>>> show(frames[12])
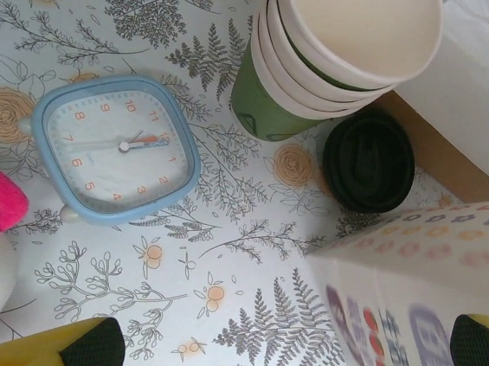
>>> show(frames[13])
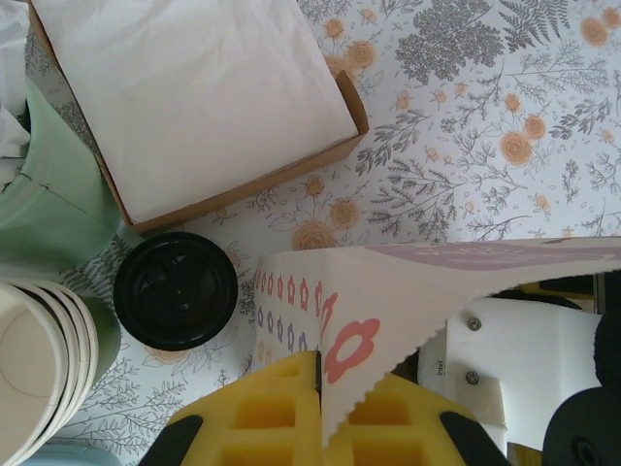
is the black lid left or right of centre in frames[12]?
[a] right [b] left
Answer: [a]
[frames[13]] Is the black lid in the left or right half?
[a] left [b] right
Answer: [a]
